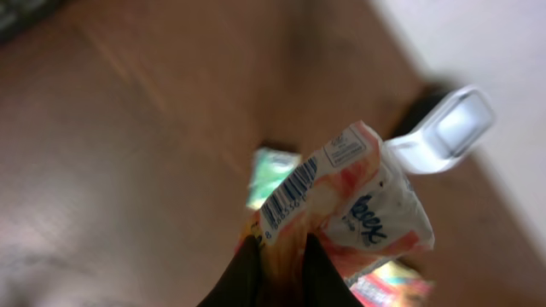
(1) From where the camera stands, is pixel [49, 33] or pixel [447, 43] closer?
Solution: Pixel [49, 33]
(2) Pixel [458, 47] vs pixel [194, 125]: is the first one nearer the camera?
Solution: Nope
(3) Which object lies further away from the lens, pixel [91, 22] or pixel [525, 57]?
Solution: Pixel [525, 57]
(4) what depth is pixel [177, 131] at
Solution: 33.1 cm
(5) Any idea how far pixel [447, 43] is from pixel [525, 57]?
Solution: 9.5 cm
